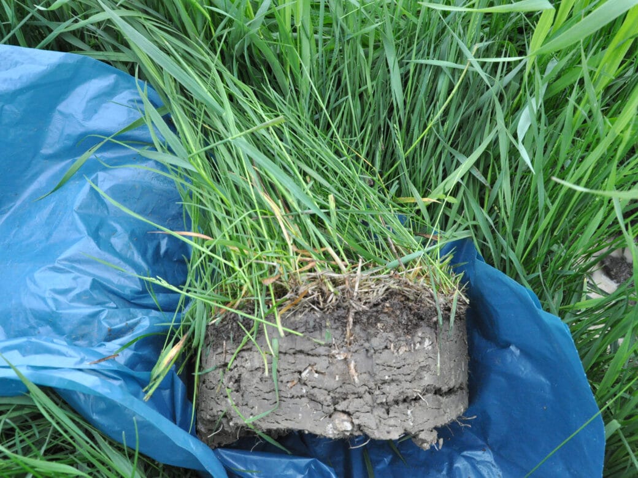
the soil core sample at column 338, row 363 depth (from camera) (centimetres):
58
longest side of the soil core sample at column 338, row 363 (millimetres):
190
